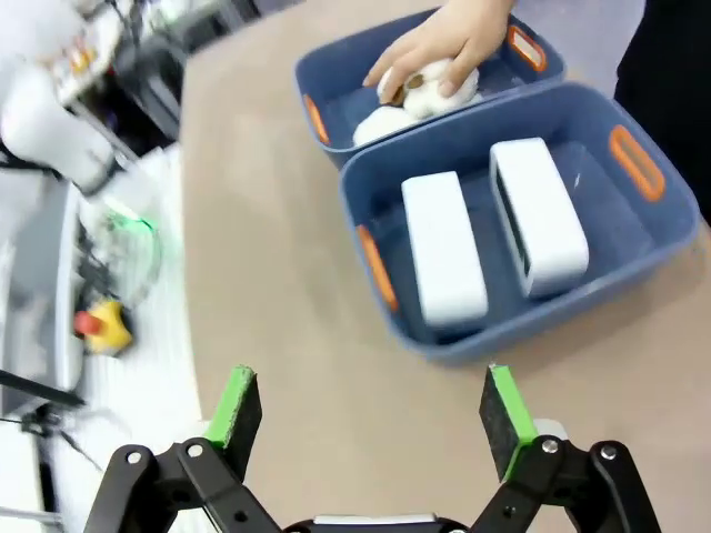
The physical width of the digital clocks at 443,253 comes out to 50 mm.
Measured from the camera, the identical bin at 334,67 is 471 mm away.
